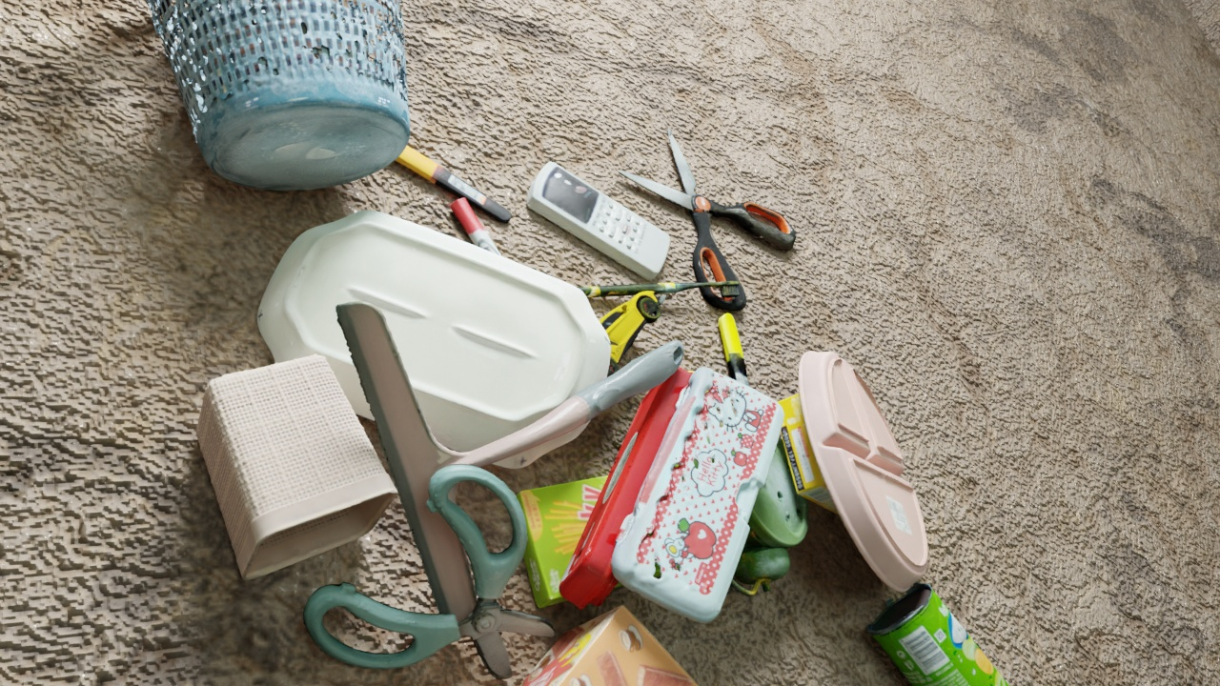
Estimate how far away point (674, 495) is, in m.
0.60
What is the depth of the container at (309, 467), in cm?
56.9
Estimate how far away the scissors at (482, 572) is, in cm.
57.3
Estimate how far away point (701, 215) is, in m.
0.93
